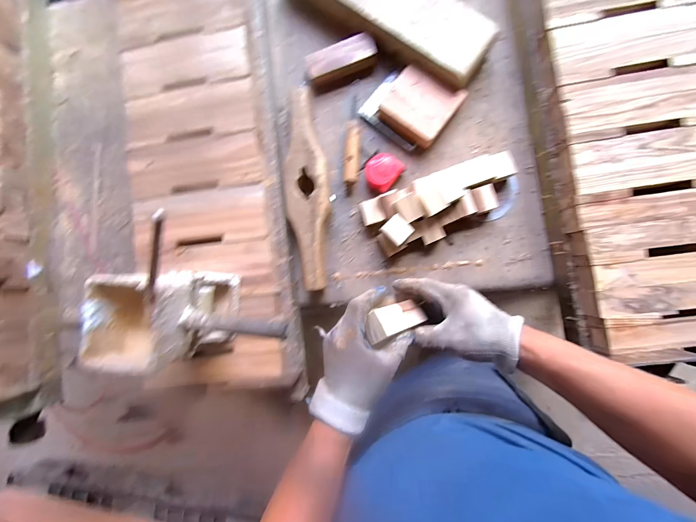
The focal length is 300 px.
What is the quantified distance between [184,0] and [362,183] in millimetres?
473

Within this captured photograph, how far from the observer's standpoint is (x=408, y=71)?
1.903 ft

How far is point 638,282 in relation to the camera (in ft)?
1.554

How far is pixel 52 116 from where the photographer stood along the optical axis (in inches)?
26.17

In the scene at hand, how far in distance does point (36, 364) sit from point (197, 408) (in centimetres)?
94.9

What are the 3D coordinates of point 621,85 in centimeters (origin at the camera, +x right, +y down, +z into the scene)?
(44.8, -28.8, 49.4)

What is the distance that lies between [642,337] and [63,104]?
120.0 centimetres

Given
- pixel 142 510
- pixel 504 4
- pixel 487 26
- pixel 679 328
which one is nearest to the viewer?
pixel 679 328

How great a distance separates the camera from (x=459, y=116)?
595 millimetres

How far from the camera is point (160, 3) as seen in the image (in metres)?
0.569

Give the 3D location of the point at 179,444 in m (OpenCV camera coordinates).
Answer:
(-0.765, 0.836, 1.379)

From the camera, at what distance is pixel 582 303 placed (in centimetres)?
50.8

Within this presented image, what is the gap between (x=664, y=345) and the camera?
46.7cm

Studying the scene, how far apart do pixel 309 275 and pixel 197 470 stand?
1293 mm

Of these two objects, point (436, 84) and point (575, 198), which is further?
point (436, 84)

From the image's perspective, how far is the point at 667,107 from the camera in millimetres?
475

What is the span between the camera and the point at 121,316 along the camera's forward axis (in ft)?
1.291

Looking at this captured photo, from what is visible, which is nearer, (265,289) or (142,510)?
(265,289)

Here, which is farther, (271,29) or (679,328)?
(271,29)

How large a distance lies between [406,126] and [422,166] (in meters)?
0.085

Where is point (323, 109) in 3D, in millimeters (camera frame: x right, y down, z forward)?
(-51, -311, 622)

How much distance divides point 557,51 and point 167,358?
29.49 inches

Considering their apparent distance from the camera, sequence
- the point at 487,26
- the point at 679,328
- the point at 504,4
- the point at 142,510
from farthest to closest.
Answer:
the point at 142,510
the point at 504,4
the point at 487,26
the point at 679,328
